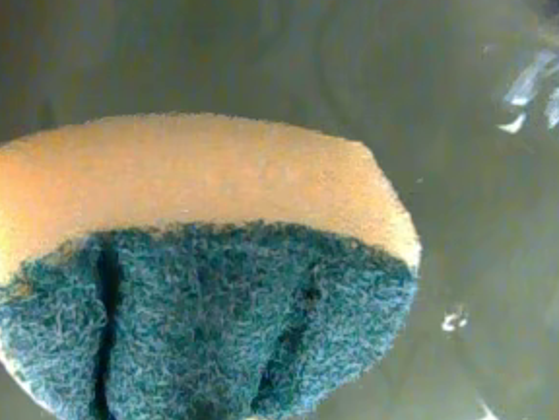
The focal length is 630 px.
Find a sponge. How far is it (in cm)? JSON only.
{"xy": [181, 251], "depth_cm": 6.6}
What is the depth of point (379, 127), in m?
0.122
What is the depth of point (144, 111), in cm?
12.0
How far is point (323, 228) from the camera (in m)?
0.068
